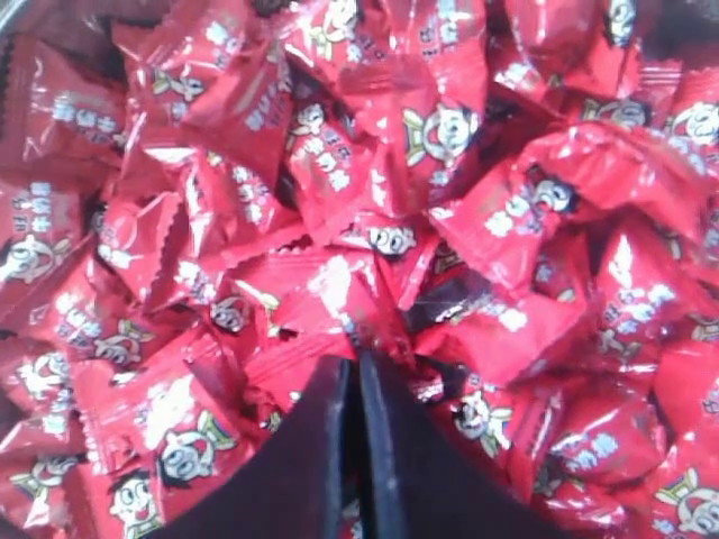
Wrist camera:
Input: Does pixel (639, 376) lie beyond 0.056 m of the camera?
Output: yes
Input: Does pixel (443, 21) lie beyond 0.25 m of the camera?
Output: no
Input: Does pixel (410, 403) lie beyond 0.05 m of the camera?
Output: yes
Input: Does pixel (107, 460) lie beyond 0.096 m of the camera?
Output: yes
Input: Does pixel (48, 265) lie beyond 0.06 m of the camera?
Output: yes
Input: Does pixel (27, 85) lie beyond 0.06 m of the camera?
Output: yes
